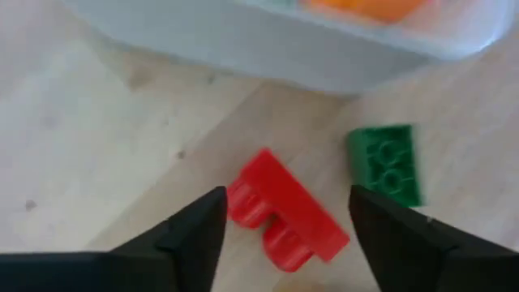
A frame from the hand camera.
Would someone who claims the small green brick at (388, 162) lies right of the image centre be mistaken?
no
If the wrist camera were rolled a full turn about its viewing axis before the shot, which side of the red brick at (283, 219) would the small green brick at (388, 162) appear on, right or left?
right
